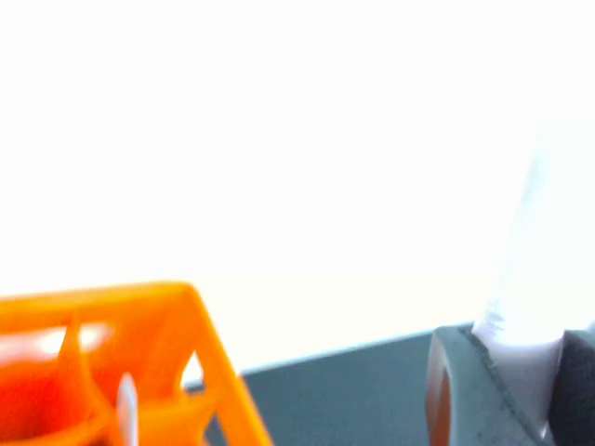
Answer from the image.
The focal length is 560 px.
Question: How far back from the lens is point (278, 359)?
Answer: About 0.55 m.

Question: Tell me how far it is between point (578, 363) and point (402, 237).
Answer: roughly 0.42 m

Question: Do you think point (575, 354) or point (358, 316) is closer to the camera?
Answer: Point (575, 354), it seems.

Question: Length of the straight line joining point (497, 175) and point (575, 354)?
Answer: The distance is about 0.44 m.

